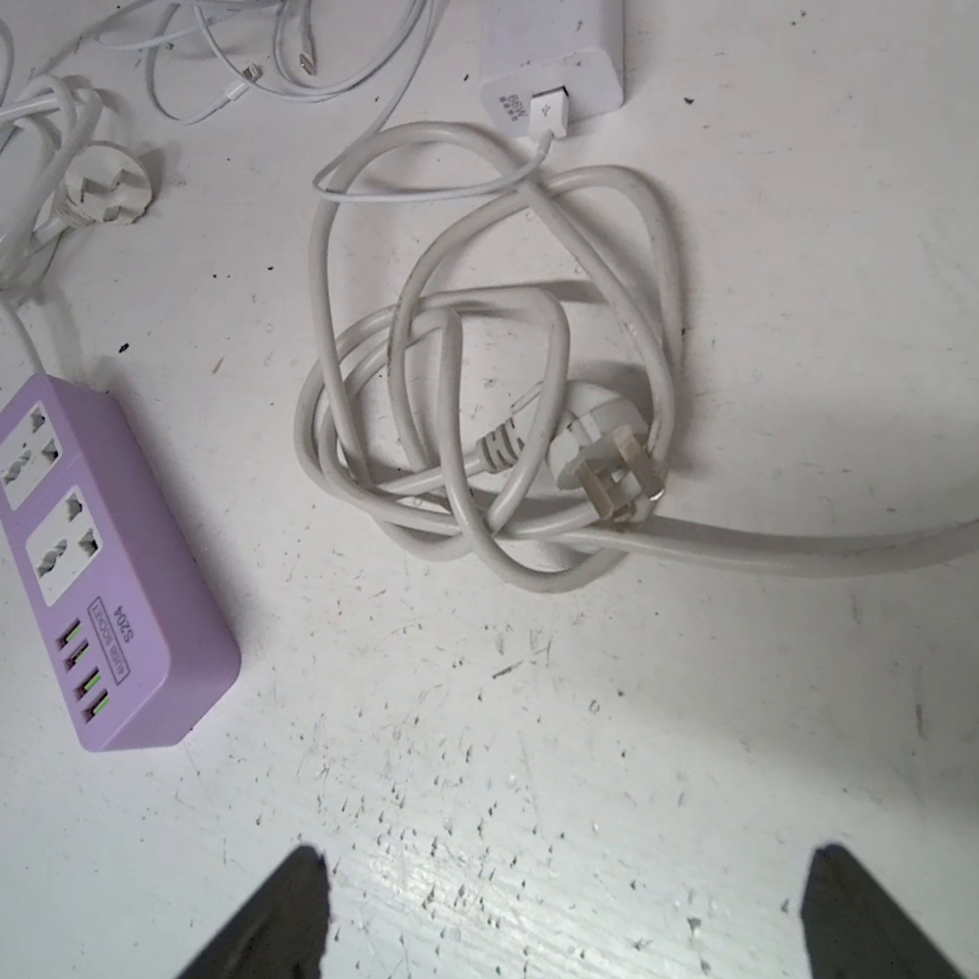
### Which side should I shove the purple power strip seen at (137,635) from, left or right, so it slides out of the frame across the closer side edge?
right

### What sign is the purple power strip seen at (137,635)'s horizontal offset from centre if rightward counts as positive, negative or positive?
negative

